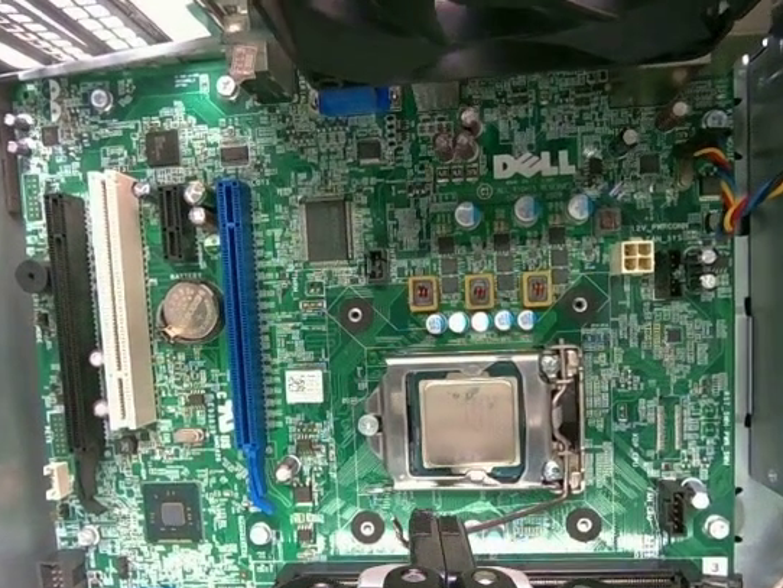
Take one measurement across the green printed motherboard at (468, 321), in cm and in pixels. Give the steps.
True size ≈ 24.4 cm
Edge pixels: (41, 374), (731, 290)
Apparent size = √((731 - 41)² + (374 - 290)²) = 695 px
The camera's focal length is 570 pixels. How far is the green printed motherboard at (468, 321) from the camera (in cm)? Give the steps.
Distance = focal length × true size / apparent size = 570 × 24.4 / 695 = 20.0 cm
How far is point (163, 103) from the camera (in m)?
0.197
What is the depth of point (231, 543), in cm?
20.9
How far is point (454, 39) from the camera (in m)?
0.133
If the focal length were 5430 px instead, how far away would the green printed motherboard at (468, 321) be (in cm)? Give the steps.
Distance = focal length × true size / apparent size = 5430 × 24.4 / 695 = 190.6 cm
